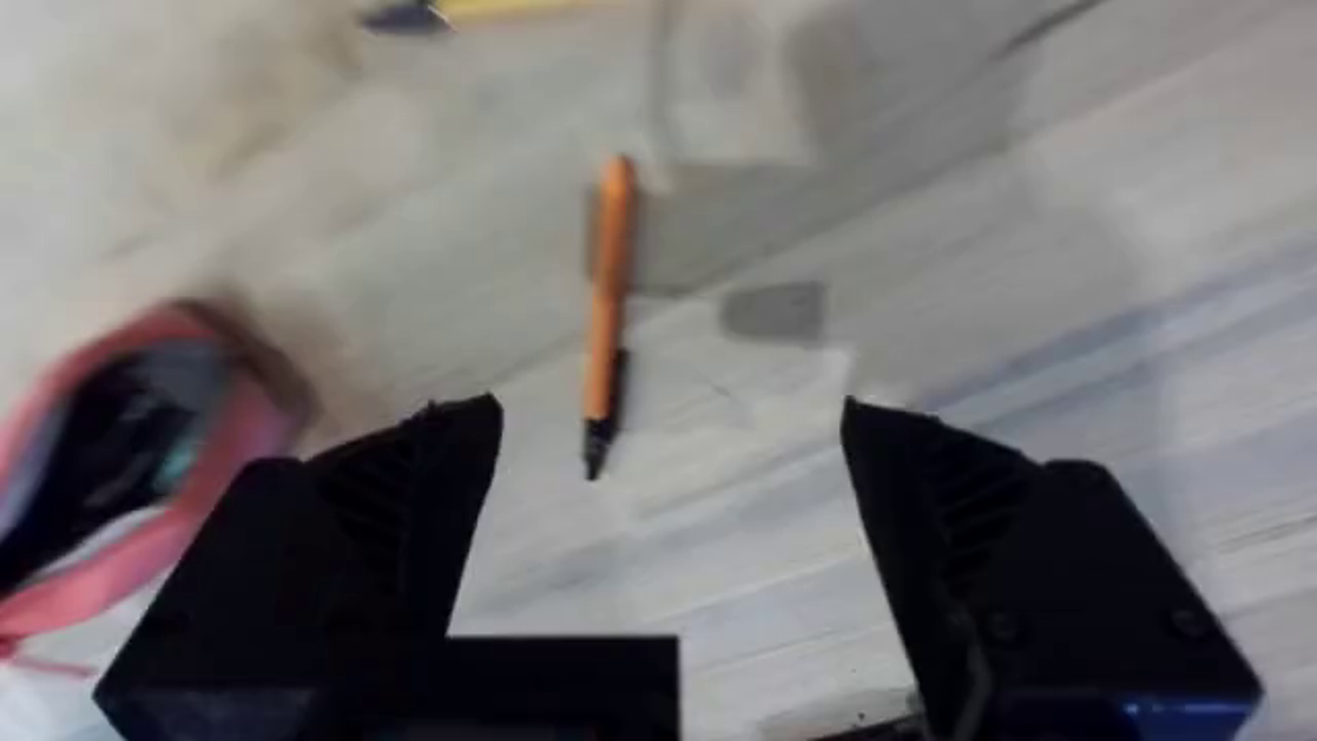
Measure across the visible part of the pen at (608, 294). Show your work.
Actual span ≈ 14.4 cm
Opposite edges: (594, 479), (619, 156)
Apparent span = √((619 − 594)² + (479 − 156)²) = 324 px
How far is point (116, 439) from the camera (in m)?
0.340
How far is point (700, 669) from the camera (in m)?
0.389
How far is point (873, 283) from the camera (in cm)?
29.4
